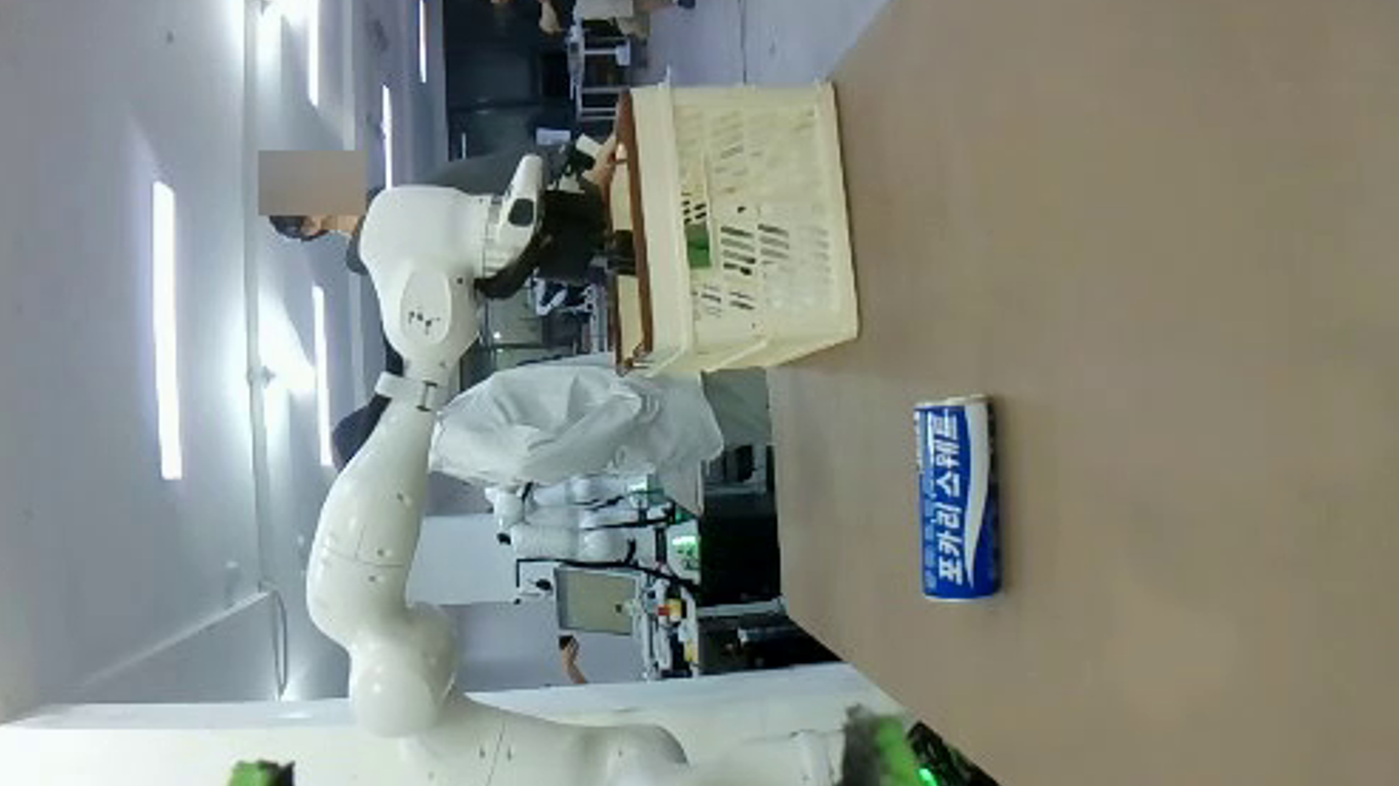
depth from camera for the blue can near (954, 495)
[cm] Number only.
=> 64.2
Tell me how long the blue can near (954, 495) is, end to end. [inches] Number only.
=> 5.1
